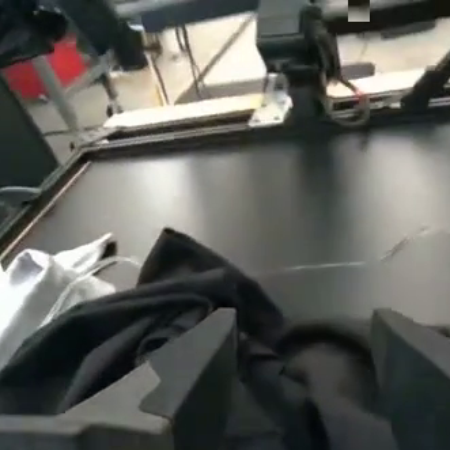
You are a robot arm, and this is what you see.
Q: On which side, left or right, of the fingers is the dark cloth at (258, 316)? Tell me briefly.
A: Easy: left.
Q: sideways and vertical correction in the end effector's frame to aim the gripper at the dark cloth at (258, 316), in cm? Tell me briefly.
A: It's 1.4cm left and 7.0cm down.
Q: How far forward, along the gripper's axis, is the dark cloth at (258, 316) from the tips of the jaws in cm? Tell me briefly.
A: Around 13.4cm forward.
